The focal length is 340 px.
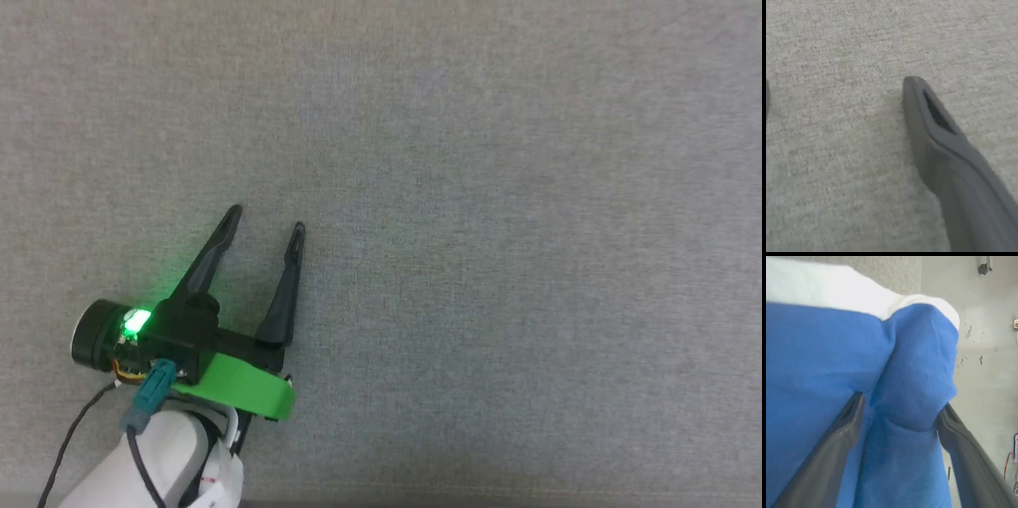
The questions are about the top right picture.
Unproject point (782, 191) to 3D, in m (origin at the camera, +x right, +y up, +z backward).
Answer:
(-0.028, -0.017, -0.087)

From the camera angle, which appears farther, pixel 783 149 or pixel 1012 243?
pixel 783 149

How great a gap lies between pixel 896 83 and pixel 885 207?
3.8cm

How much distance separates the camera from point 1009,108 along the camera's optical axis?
11.4 cm

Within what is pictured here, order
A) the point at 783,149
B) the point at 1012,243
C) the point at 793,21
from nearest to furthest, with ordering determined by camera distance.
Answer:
1. the point at 1012,243
2. the point at 783,149
3. the point at 793,21

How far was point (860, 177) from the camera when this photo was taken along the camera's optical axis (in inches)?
3.67

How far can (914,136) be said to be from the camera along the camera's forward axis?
94 mm

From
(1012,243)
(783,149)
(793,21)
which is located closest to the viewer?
(1012,243)

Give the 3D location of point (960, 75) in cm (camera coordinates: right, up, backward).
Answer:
(2.2, 1.7, -11.6)

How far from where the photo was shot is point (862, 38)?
0.376ft

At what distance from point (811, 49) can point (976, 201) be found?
0.067 m

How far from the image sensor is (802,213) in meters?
0.086

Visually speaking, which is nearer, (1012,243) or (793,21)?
(1012,243)

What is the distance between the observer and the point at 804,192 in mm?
88

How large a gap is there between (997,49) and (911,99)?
4.5 cm

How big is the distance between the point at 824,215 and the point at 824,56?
0.162 feet

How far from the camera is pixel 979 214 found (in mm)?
71

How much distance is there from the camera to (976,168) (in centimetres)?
8.0

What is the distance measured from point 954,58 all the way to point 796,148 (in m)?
0.061

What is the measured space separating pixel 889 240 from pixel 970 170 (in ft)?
0.087

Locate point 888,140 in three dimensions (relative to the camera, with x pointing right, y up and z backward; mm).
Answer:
(-1, -4, -100)

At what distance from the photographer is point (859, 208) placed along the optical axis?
90 millimetres
